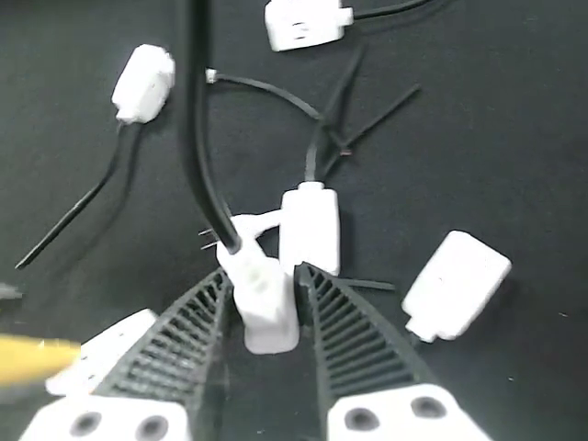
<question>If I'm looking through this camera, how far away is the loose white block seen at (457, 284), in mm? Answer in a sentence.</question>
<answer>The z-distance from the camera to the loose white block seen at (457, 284) is 205 mm.</answer>
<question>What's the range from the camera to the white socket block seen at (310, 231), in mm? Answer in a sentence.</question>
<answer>The white socket block seen at (310, 231) lies at roughly 229 mm from the camera.</answer>
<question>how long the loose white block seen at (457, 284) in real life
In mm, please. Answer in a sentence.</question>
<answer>Judging from the image, the loose white block seen at (457, 284) is about 57 mm long.</answer>
